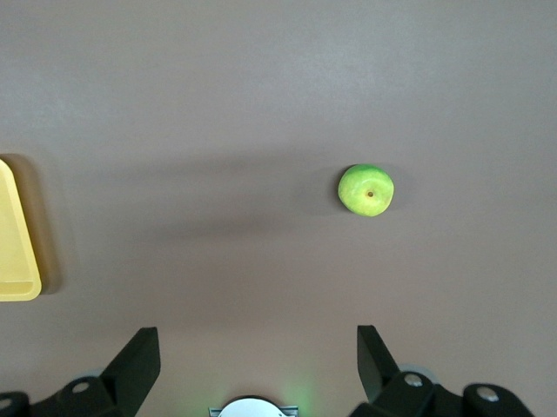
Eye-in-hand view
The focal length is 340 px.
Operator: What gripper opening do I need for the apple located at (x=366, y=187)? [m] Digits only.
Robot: 0.081
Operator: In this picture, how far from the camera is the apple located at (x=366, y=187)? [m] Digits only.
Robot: 0.496
